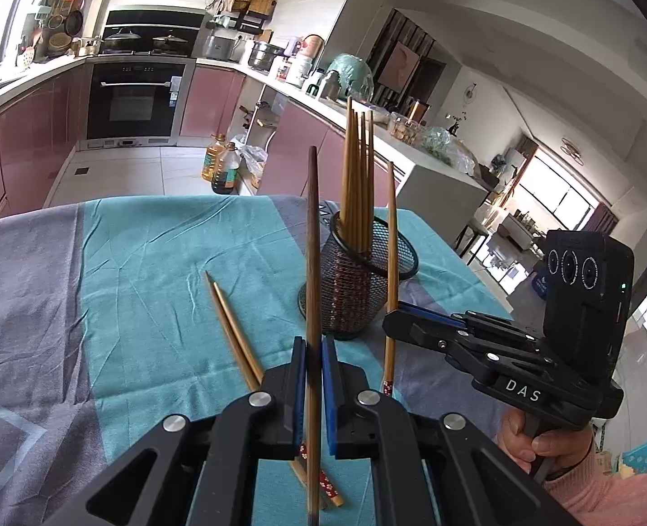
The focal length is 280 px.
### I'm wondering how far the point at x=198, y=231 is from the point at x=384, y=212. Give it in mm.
342 millimeters.

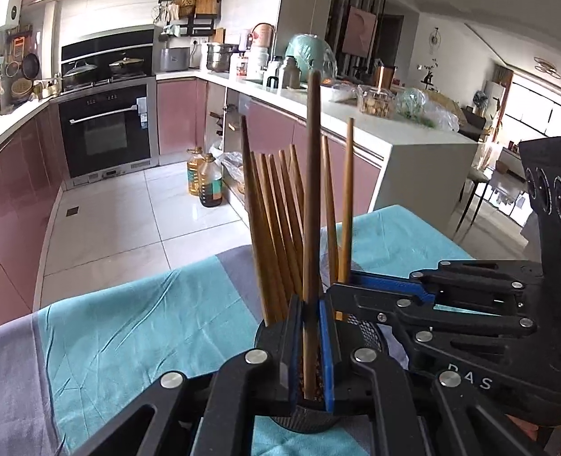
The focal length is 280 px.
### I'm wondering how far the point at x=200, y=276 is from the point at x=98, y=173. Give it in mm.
2111 millimeters.

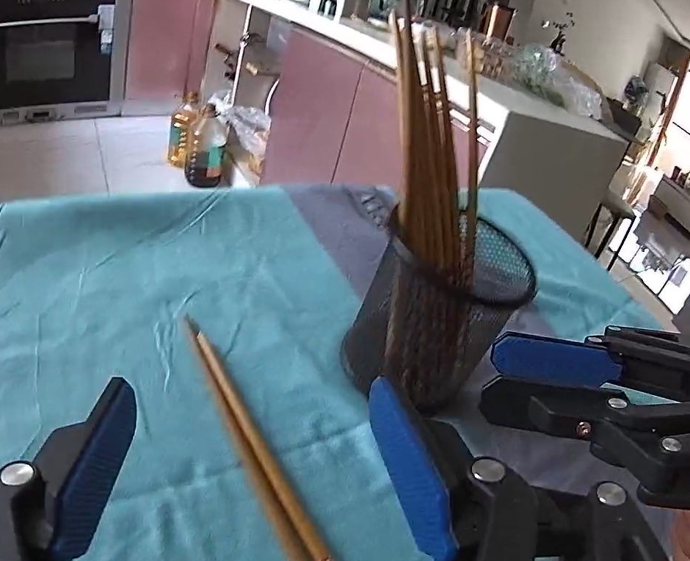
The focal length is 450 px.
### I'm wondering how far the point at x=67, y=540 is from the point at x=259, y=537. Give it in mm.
127 millimeters.

